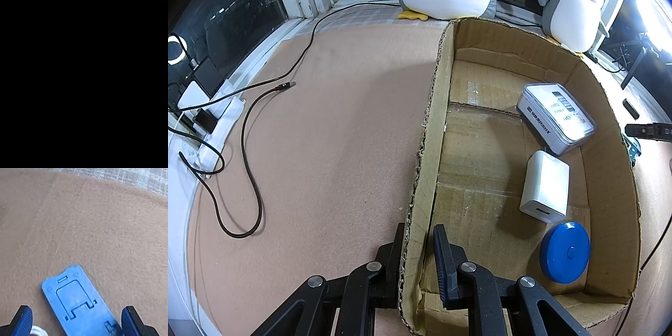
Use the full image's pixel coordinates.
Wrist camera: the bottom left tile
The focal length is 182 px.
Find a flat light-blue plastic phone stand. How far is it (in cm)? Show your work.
Pixel: (82, 319)
Opposite edges: (61, 327), (104, 302)
Size in pixels = √((104 - 61)² + (327 - 302)²) = 50 px
Physical size ≈ 3.7 cm
Depth = focal length · physical size / size in pixels = 182 · 3.7 / 50 = 13.5 cm
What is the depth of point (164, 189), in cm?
16.9
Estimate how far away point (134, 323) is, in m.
0.093
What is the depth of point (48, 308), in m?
0.148
